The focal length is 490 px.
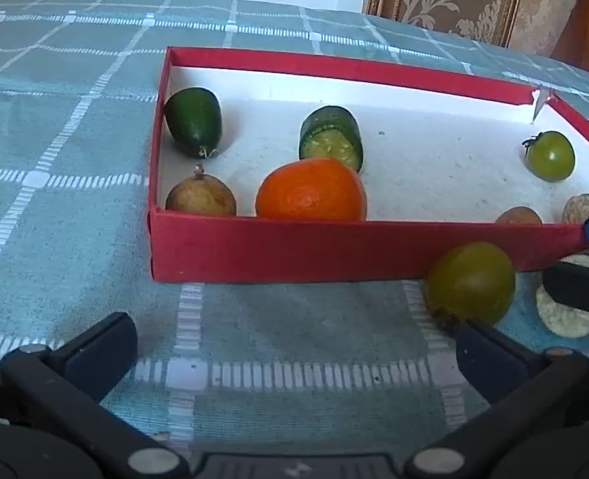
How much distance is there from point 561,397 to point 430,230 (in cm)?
10.9

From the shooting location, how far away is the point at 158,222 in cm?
16.1

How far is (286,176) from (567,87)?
1.831 ft

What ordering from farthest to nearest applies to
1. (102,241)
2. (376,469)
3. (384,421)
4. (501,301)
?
(102,241) > (501,301) > (384,421) > (376,469)

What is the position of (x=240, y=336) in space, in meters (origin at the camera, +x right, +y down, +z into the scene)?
(-0.019, 0.034, 0.168)

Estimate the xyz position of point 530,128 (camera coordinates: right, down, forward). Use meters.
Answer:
(0.204, -0.093, 0.378)

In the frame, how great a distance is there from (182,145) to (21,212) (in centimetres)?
9.0

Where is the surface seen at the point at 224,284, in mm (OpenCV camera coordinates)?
(-27, 18, 187)

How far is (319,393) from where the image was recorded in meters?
0.154

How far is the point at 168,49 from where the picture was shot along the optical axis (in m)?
0.294

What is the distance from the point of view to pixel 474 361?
12.4 centimetres

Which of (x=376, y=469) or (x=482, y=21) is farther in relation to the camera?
(x=482, y=21)

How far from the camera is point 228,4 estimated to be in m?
0.583

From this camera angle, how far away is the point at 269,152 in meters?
0.269

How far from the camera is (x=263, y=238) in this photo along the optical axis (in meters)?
0.172

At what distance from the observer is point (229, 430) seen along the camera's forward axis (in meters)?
0.137

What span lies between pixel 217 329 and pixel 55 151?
0.491 ft

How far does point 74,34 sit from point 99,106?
18.8cm

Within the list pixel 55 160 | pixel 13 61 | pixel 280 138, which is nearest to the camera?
pixel 55 160

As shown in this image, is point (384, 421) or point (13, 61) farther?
point (13, 61)

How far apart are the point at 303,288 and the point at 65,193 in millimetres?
123

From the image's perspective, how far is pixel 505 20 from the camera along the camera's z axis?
37.83 inches
